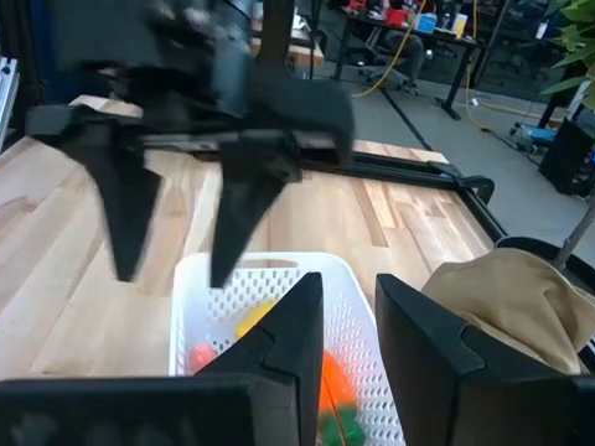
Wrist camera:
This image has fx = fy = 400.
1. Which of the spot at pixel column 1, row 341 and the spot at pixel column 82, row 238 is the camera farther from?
the spot at pixel column 82, row 238
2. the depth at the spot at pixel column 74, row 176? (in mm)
557 mm
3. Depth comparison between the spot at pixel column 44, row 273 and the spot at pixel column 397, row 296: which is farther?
the spot at pixel column 44, row 273
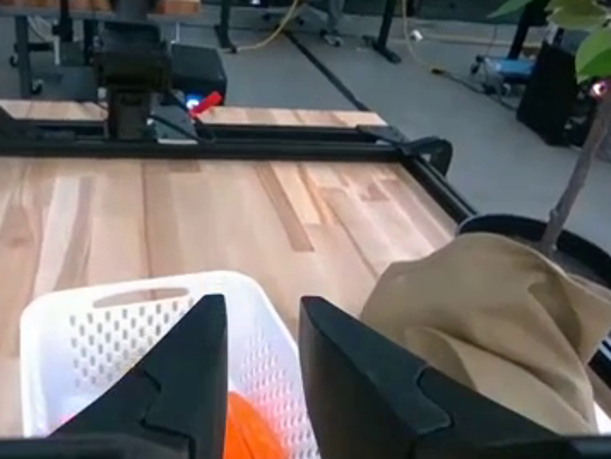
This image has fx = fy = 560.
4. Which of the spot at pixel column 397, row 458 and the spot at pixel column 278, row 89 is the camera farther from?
the spot at pixel column 278, row 89
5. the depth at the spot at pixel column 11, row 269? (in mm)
452 mm
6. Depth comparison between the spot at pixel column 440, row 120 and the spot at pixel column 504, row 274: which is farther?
the spot at pixel column 440, row 120
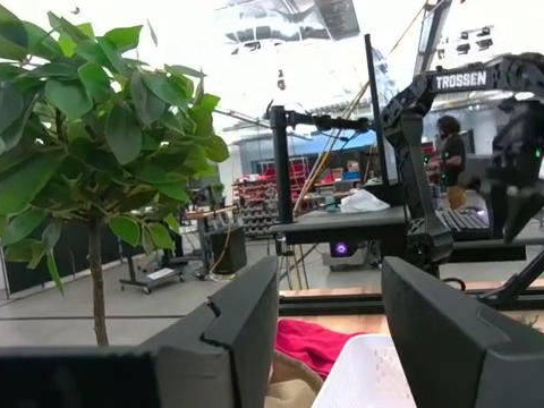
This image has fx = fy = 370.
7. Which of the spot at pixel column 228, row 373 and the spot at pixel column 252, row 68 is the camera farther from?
the spot at pixel column 252, row 68
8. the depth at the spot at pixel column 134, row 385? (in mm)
36 mm
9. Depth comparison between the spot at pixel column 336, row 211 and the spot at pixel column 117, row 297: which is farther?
the spot at pixel column 117, row 297
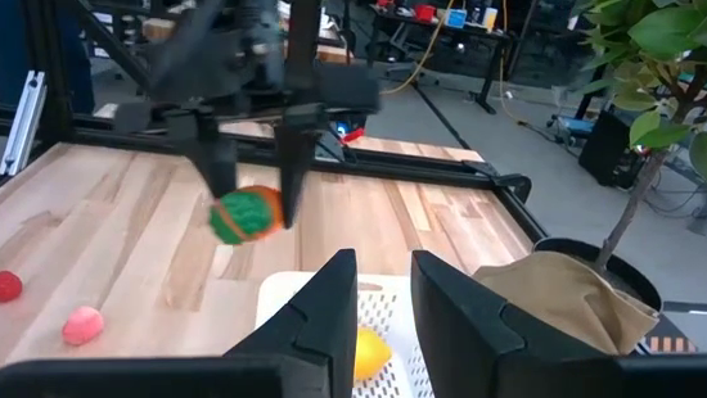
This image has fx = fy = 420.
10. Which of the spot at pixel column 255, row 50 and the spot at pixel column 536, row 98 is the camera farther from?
the spot at pixel column 536, row 98
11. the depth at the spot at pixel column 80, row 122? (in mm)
654 mm
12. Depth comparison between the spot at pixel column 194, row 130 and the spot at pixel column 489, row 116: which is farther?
the spot at pixel column 489, row 116
